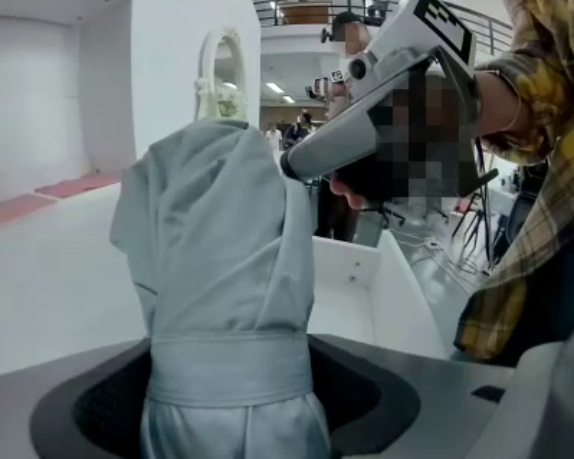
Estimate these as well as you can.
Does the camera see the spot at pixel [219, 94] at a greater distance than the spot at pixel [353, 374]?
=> Yes
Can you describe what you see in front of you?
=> A bunched-up grey-blue fabric item rises in front of you beside a white surface, while a person in a plaid shirt holds a white device with a black-and-white marker on it in a bright indoor space.
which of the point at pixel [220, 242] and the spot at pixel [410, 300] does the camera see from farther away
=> The spot at pixel [410, 300]
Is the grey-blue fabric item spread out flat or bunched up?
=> Bunched up
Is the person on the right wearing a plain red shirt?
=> No, the person's shirt is yellow and plaid.
